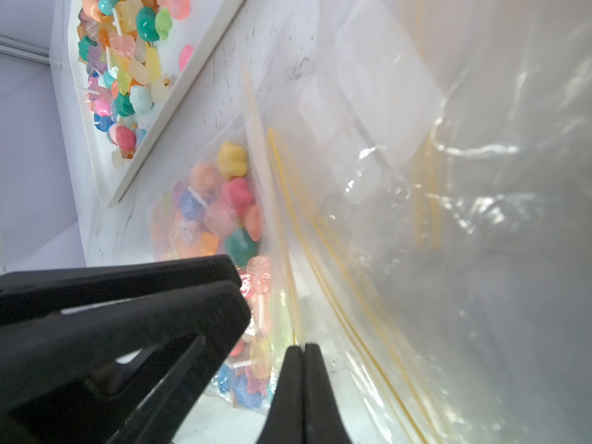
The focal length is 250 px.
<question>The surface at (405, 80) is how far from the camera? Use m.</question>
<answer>0.093</answer>
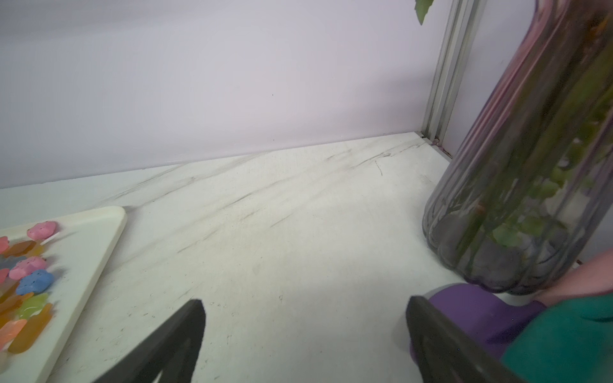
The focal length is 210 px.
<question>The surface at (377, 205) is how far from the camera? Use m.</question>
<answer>0.270</answer>
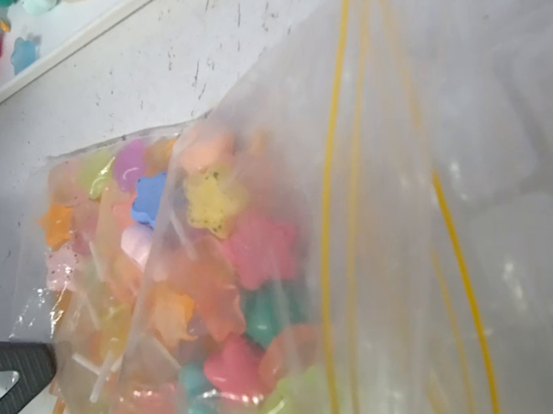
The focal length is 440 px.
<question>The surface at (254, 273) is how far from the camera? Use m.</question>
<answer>0.139</answer>
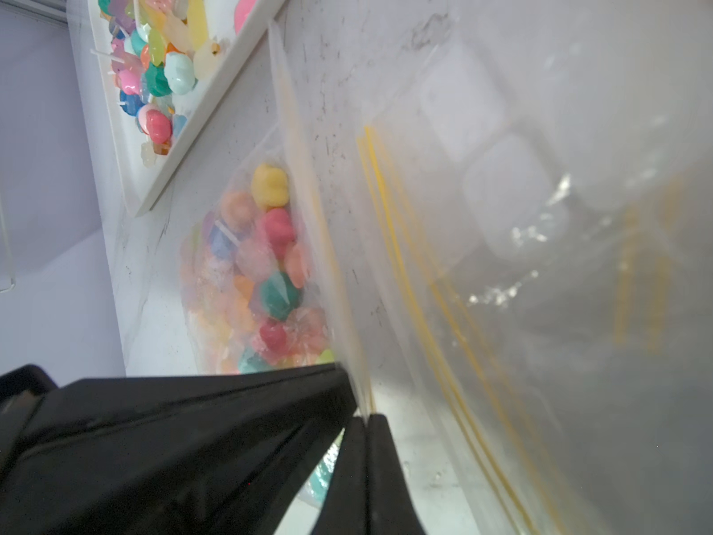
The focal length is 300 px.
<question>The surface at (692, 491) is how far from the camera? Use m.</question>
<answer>0.066</answer>
